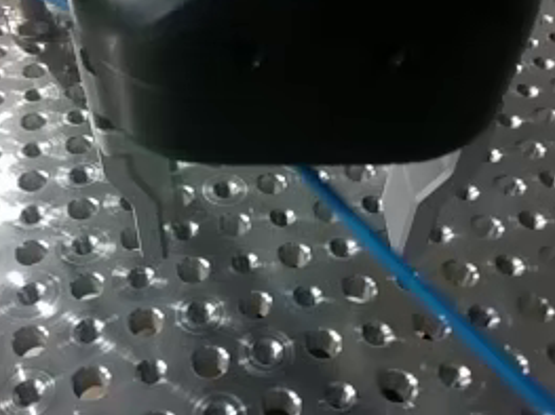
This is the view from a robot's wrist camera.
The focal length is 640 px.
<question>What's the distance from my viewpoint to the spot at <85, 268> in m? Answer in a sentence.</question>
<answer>Along the camera's viewing axis, the spot at <85, 268> is 0.171 meters out.</answer>
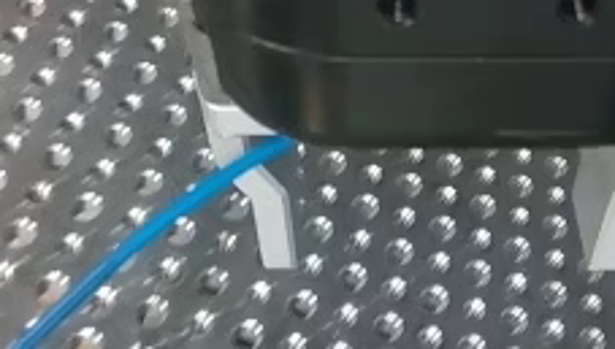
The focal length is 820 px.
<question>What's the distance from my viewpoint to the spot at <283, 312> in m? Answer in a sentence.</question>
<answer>Along the camera's viewing axis, the spot at <283, 312> is 0.252 meters out.</answer>
